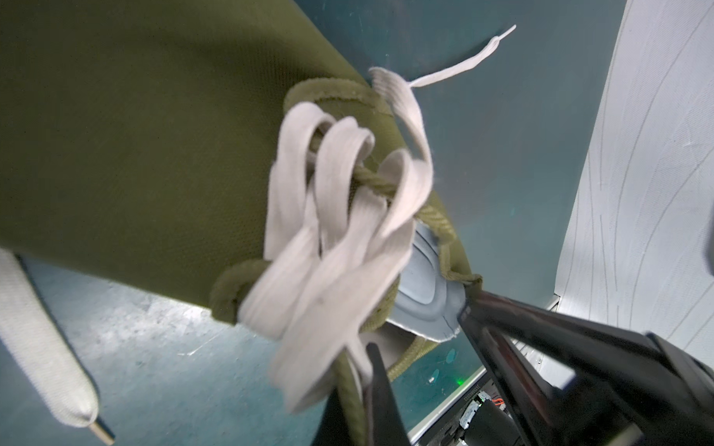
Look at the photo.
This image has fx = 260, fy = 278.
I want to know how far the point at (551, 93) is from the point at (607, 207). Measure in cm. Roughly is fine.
27 centimeters
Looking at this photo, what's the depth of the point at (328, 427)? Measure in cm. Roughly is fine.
6 centimeters
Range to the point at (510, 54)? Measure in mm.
209 millimeters
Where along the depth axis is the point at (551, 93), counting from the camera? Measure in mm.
269 millimeters
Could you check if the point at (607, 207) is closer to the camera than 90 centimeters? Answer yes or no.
yes
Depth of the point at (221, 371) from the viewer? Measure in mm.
139 millimeters
